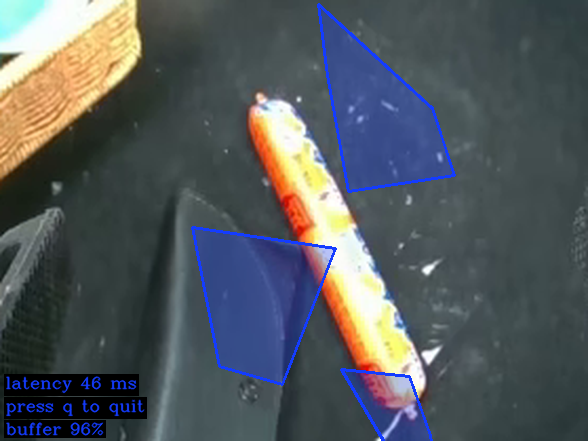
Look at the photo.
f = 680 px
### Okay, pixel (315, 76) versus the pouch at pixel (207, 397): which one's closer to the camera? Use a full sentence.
In the depth comparison of pixel (315, 76) and the pouch at pixel (207, 397), the closer one is the pouch at pixel (207, 397).

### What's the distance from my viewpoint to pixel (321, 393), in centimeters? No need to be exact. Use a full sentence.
In this image, the depth of pixel (321, 393) is roughly 32 centimeters.

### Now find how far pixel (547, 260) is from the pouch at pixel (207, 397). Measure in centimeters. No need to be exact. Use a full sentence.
The straight-line distance between the pouch at pixel (207, 397) and pixel (547, 260) is 20 centimeters.

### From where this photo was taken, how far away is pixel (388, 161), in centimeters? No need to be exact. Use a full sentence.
The estimated depth of pixel (388, 161) from the camera is 37 centimeters.

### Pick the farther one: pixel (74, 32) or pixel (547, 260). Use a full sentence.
Measured from the camera, the farther of pixel (74, 32) and pixel (547, 260) is pixel (547, 260).

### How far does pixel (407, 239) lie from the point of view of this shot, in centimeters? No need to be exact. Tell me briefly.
Pixel (407, 239) has a depth from the camera of 36 centimeters.

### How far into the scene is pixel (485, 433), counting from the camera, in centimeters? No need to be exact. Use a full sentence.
From where the picture was taken, pixel (485, 433) is about 33 centimeters away.

